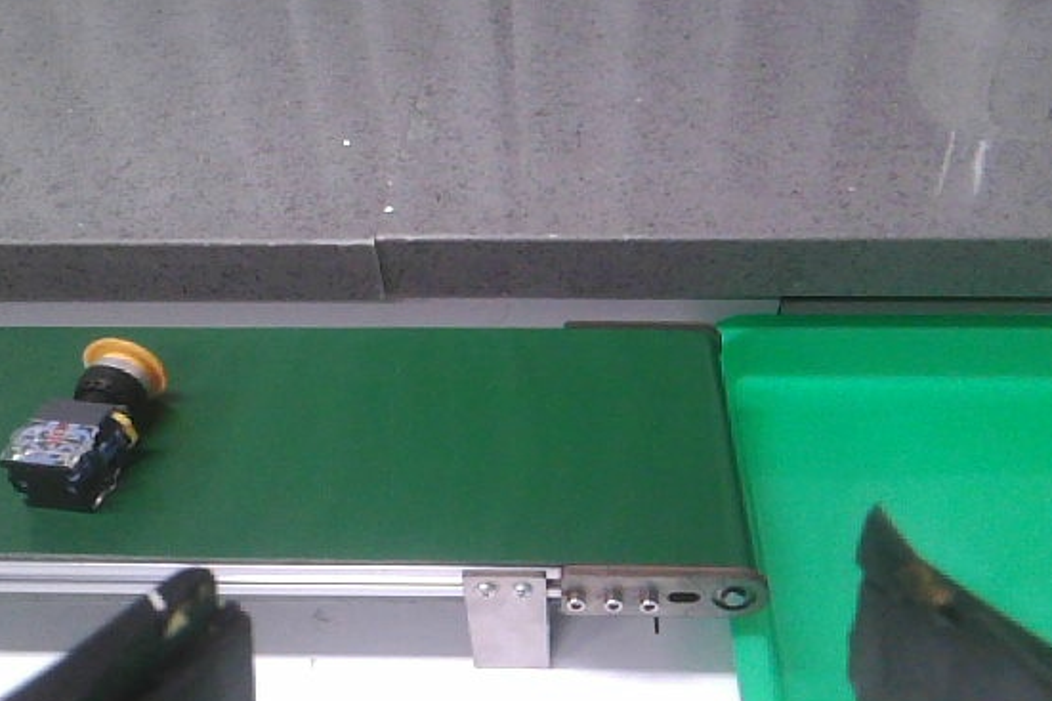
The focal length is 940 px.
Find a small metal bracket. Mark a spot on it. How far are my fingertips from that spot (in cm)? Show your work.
Where the fingertips would meet: pixel (548, 627), depth: about 11.7 cm
Small metal bracket: pixel (506, 600), depth: about 38.0 cm
Forward = object depth - fingertip depth = 38.0 - 11.7 = 26.3 cm
Right of the fingertips: about -1.0 cm
Down from the fingertips: about 6.1 cm
Straight-line distance = sqrt(forward^2 + right^2 + down^2) = sqrt(26.3^2 + (-1.0)^2 + 6.1^2) = 27.0 cm
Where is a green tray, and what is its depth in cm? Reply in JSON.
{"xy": [342, 447], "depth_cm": 42.3}
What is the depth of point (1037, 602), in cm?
43.0
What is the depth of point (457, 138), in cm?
58.6
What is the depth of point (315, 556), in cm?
37.9
